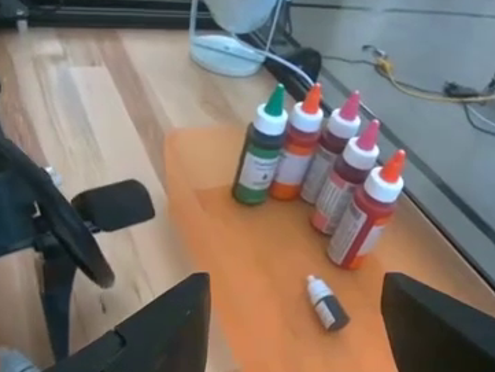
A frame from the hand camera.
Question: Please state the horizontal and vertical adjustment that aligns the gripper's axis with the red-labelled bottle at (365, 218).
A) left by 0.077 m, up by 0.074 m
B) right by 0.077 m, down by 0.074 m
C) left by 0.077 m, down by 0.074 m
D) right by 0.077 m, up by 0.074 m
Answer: B

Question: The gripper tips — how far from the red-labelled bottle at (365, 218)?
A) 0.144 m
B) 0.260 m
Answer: B

